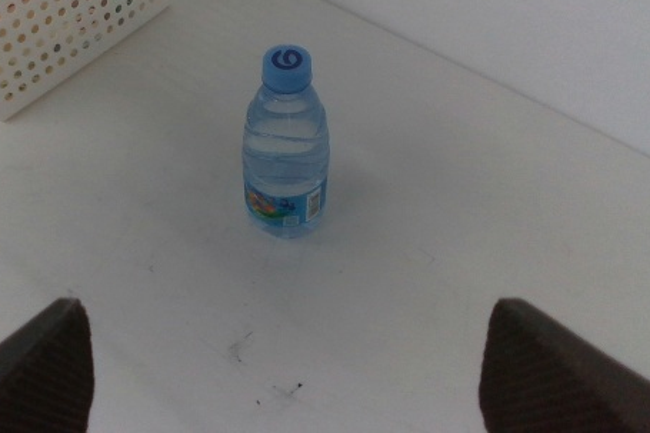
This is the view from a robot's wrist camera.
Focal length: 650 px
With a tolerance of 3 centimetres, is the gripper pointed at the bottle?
No
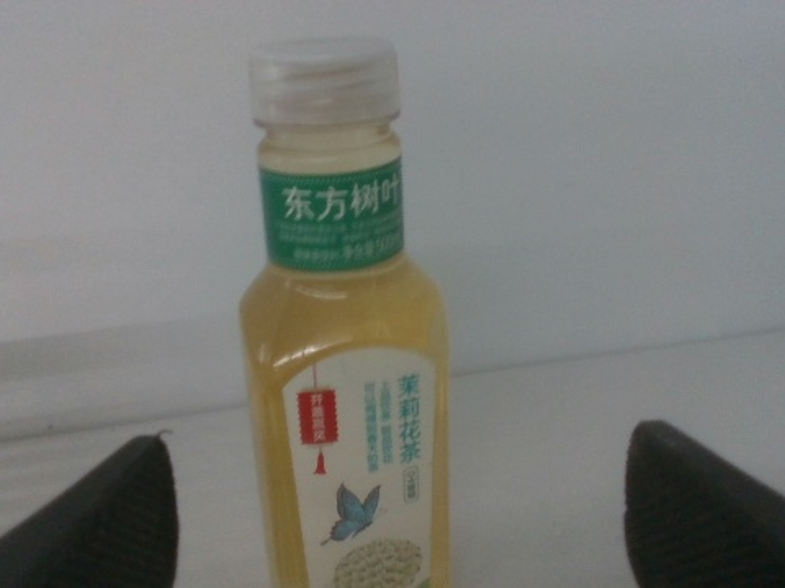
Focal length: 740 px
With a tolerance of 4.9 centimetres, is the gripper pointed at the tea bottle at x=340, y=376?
Yes
